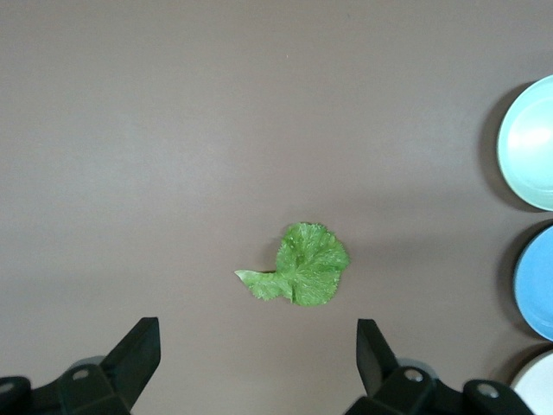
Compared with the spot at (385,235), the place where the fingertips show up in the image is lower.
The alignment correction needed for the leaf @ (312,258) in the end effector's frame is 6 cm right and 4 cm down.
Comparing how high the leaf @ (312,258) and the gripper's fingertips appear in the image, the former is higher.
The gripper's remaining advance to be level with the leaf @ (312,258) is 35 cm.
